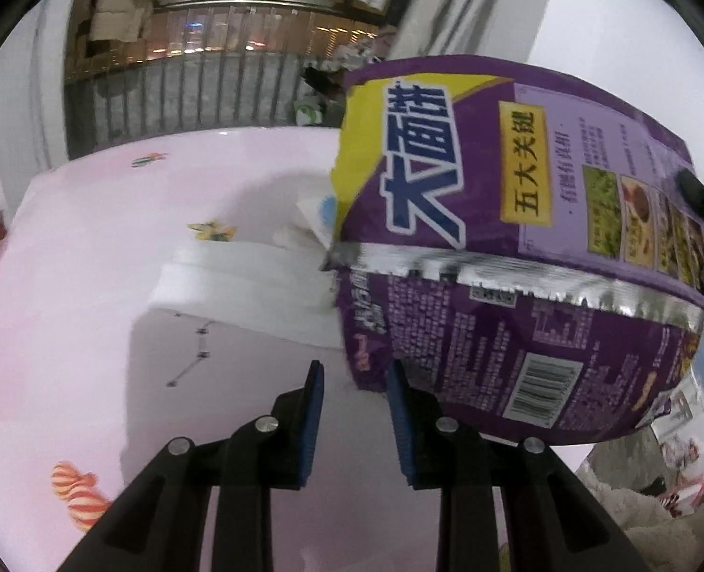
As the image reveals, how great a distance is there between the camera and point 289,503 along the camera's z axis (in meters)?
0.097

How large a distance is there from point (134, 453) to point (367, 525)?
0.373 feet

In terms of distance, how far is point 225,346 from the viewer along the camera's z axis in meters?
0.147

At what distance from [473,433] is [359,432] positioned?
76mm

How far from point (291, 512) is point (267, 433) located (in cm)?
6.4

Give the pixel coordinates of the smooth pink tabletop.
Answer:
[92,266]

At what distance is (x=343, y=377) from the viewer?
15.1 centimetres

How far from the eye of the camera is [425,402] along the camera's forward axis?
3.38 inches

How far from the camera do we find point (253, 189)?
26.8 cm

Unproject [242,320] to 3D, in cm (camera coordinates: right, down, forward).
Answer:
(-6.4, 2.0, 16.1)

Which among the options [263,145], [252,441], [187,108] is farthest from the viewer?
[187,108]

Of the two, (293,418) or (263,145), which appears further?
(263,145)

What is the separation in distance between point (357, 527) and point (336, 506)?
0.048 ft

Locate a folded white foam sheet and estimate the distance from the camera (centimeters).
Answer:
(242,285), 18.0 centimeters

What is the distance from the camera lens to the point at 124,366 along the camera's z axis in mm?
119

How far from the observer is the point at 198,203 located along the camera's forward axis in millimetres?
236

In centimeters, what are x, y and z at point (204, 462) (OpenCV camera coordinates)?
(-3.9, 4.6, 5.9)

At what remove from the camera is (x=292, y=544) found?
8.4 centimetres

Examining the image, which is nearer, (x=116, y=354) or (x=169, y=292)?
(x=116, y=354)
